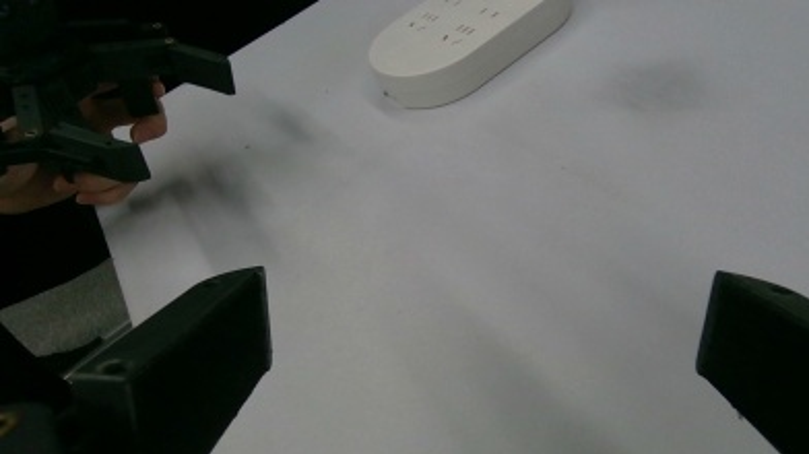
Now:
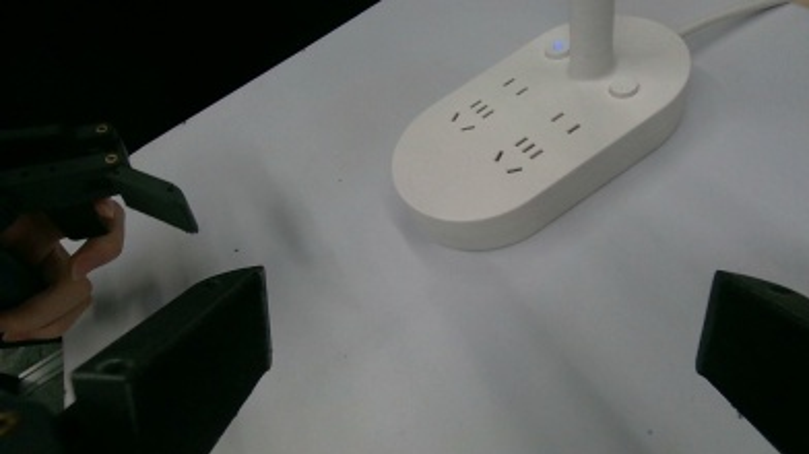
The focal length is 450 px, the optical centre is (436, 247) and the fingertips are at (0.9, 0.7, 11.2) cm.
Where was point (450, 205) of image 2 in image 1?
[412, 67]
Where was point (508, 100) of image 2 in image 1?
[449, 8]
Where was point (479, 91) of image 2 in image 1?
[428, 7]
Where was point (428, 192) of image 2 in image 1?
[395, 62]
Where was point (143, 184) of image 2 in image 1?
[192, 50]
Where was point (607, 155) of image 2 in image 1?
[519, 27]
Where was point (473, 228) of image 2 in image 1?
[429, 78]
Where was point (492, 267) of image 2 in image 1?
[446, 114]
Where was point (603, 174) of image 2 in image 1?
[519, 45]
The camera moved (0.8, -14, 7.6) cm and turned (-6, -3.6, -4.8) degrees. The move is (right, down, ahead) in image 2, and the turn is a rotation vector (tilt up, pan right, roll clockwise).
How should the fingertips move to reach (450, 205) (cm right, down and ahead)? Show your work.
Match in image 1: (412, 67)
Lens distortion: small
With the camera's turn undone = (412, 67) rotated by (6, 3.6, 4.8) degrees = (458, 10)
Parallax in y = 10 - 205 = -195 px
Pixels from centre = 10 - 247 = -237 px
Depth = (focal length · move down - pixels from centre · move ahead) / parallax = (450 · (-14) - (-237) · 7.6) / (-195) = (-6300 - (-1801.2)) / (-195) = -4498.8 / (-195) = 23.1 cm
Right of the camera = (x - centre x) · depth / focal length = (450 - 436) · 23.1 / 450 = 0.7 cm
Down from the camera = (y - centre y) · depth / focal length = (205 - 247) · 23.1 / 450 = -2.2 cm
Offset = (right, down, depth) - fingertips = (0.7, -2.2, 23.1) - (0.9, 0.7, 11.2) = (-0.2, -2.9, 11.9) cm
Between the fingers? no
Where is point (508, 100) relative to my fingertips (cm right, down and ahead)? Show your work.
Match in image 1: (449, 8)
Lens distortion: small
With the camera's turn undone = (449, 8) rotated by (6, 3.6, 4.8) degrees = (503, -54)
Parallax in y = -54 - 100 = -154 px
Pixels from centre = -54 - 247 = -301 px
Depth = (focal length · move down - pixels from centre · move ahead) / parallax = (450 · (-14) - (-301) · 7.6) / (-154) = (-6300 - (-2287.6)) / (-154) = -4012.4 / (-154) = 26.1 cm
Right of the camera = (x - centre x) · depth / focal length = (508 - 436) · 26.1 / 450 = 4.2 cm
Down from the camera = (y - centre y) · depth / focal length = (100 - 247) · 26.1 / 450 = -8.5 cm
Offset = (right, down, depth) - fingertips = (4.2, -8.5, 26.1) - (0.9, 0.7, 11.2) = (3.3, -9.2, 14.9) cm
Between the fingers? no
